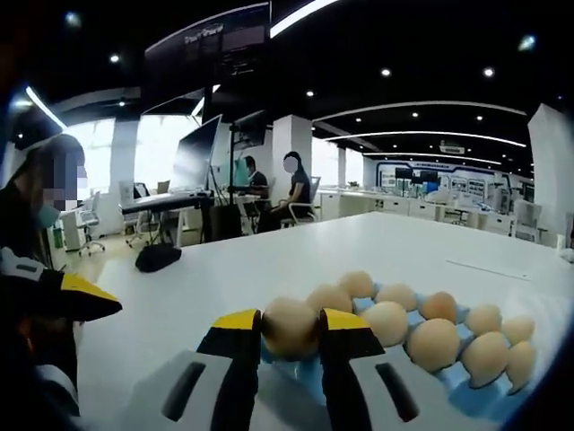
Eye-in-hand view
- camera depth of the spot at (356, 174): 5.51 m
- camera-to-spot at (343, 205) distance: 3.18 m
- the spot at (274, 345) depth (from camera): 0.10 m
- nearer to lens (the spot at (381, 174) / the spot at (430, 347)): the spot at (430, 347)
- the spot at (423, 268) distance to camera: 0.29 m
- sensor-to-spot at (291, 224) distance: 2.27 m
